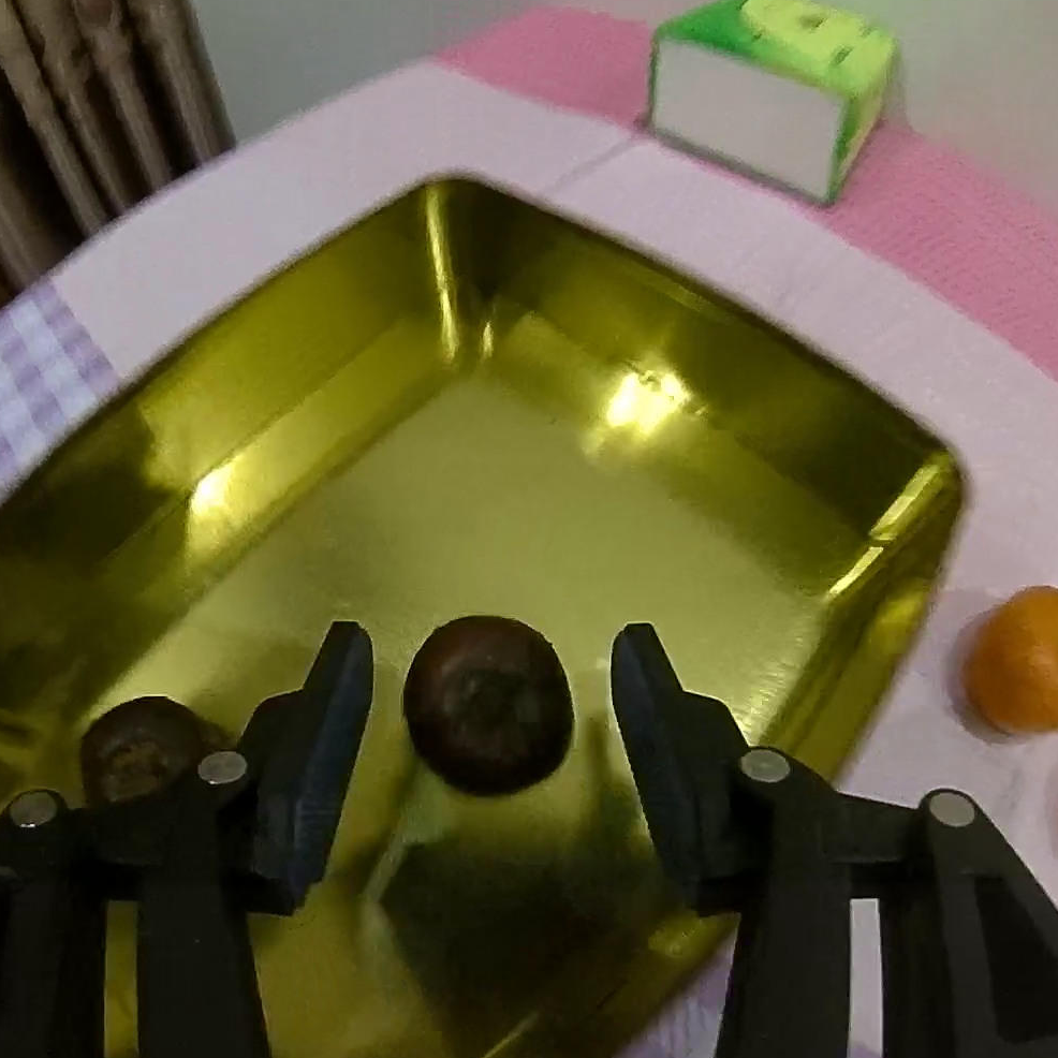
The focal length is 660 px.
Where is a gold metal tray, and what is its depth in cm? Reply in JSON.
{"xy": [472, 405], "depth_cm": 20.1}
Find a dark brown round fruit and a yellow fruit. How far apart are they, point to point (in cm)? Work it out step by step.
Dark brown round fruit: at (484, 685), depth ≈ 12.9 cm
Yellow fruit: at (1032, 656), depth ≈ 11.7 cm
Offset in the image plane ≈ 13.4 cm
Depth offset = 12.9 - 11.7 = 1.2 cm
Distance = sqrt(offset in the image plane^2 + depth offset^2) = sqrt(13.4^2 + 1.2^2) = 13.5 cm
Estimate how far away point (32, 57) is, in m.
0.590
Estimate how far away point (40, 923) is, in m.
0.044
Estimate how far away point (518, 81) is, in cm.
32.6
